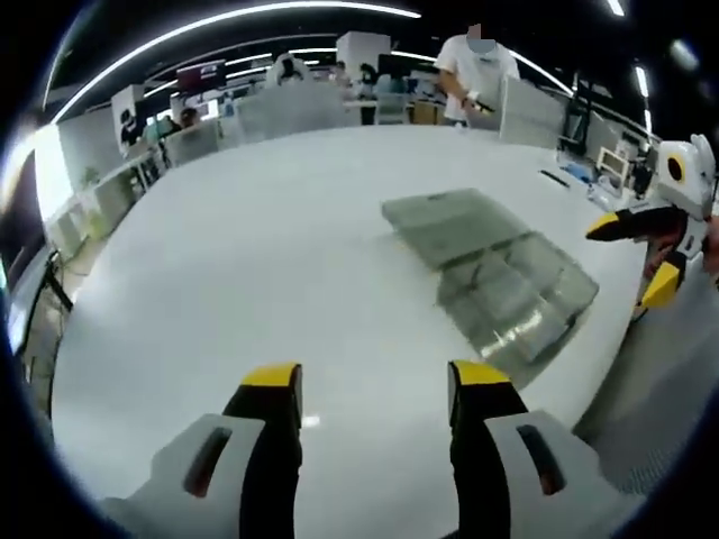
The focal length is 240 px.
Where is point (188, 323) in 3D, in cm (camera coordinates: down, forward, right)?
(6.9, 19.8, -19.8)

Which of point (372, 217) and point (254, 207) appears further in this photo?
point (254, 207)

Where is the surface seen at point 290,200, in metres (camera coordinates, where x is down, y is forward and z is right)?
(-0.108, 0.400, -0.141)

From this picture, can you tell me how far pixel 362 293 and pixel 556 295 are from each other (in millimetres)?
205

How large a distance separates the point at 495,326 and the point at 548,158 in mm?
1201

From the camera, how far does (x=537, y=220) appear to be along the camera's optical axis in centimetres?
36.0

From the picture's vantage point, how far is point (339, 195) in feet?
1.333

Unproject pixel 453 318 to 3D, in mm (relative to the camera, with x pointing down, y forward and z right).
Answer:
(54, 209, 78)

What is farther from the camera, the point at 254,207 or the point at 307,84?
the point at 307,84

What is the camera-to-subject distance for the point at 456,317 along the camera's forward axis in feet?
0.662

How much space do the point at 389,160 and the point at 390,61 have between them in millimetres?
3781

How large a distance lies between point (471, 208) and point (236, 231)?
35.4 cm

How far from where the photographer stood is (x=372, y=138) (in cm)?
78.1

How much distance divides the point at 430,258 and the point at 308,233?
17.9 cm

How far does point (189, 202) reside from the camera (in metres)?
0.432

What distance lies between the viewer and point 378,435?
136 mm

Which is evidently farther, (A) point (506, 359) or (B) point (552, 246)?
(B) point (552, 246)

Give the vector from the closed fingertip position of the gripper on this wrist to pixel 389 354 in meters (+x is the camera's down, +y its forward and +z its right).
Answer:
(0.027, 0.063, 0.019)

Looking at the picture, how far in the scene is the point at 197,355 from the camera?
0.565ft

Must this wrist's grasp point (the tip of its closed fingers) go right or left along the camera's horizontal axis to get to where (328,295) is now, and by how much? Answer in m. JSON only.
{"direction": "left", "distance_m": 0.039}

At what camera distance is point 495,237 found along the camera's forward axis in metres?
0.260

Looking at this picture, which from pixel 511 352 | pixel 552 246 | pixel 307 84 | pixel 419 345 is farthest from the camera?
pixel 307 84

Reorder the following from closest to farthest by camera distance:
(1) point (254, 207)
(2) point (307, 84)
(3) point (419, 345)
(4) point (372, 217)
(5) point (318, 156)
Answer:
(3) point (419, 345) → (4) point (372, 217) → (1) point (254, 207) → (5) point (318, 156) → (2) point (307, 84)

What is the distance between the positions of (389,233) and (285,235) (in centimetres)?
14.3

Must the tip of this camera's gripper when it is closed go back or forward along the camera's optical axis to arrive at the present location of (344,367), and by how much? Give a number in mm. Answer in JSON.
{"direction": "forward", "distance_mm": 54}

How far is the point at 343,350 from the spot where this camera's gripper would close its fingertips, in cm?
7.3

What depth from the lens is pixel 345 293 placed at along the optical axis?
0.783ft
